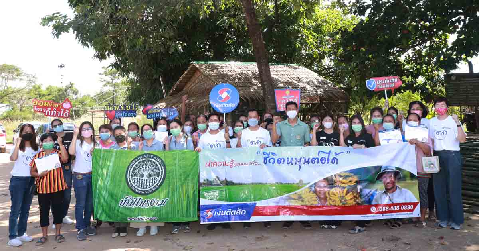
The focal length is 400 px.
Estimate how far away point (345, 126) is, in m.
6.547
